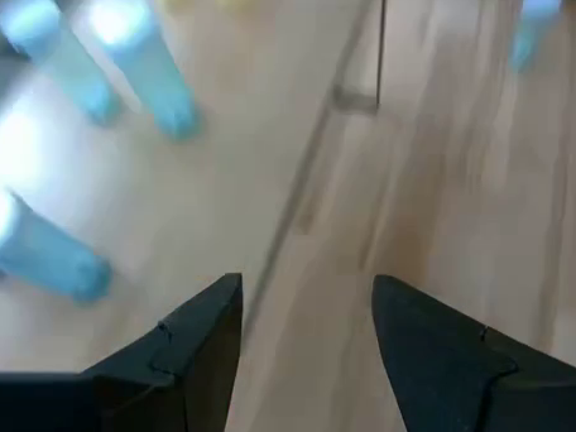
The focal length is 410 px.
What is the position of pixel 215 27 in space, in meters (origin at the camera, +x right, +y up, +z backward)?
(-0.044, 0.113, -0.245)

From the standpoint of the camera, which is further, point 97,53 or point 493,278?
point 493,278

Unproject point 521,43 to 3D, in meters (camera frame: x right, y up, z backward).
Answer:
(0.203, 0.150, -0.361)

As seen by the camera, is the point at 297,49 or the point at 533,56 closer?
the point at 297,49

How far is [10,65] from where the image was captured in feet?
5.779

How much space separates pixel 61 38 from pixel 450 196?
11.05 inches

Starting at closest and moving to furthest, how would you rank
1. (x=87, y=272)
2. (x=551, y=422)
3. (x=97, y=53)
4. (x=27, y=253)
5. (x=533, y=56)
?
(x=551, y=422) < (x=27, y=253) < (x=87, y=272) < (x=97, y=53) < (x=533, y=56)

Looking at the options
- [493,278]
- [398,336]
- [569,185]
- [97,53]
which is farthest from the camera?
[569,185]

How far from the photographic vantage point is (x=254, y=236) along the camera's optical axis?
0.178 metres

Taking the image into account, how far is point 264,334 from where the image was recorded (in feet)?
0.996

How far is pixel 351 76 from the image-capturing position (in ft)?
1.312

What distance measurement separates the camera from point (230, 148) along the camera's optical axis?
20.2 cm

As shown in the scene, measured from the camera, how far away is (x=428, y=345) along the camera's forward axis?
0.077 metres

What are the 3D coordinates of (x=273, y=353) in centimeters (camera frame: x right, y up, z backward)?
(-1.1, -10.0, -29.6)

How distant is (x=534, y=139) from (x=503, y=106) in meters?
0.040

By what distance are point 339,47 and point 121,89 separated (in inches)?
4.94

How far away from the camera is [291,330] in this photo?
302 millimetres

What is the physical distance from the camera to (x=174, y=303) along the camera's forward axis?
0.170 meters

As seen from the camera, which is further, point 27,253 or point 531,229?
point 531,229

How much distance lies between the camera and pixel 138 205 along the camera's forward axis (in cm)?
19.7

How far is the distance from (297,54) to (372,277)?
16.9 centimetres

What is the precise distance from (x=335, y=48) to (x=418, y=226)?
0.524 feet

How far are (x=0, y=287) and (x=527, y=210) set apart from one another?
342 millimetres
